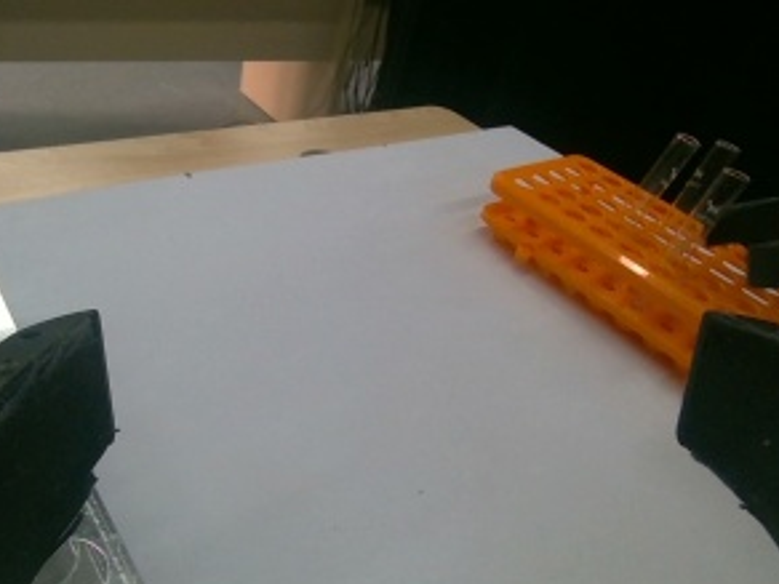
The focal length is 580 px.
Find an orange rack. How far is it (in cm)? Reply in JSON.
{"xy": [582, 225], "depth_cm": 38.5}
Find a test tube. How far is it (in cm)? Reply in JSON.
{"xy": [724, 153], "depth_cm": 35.4}
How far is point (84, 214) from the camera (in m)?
0.36
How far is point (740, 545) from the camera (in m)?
0.27
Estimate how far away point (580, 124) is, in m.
1.22
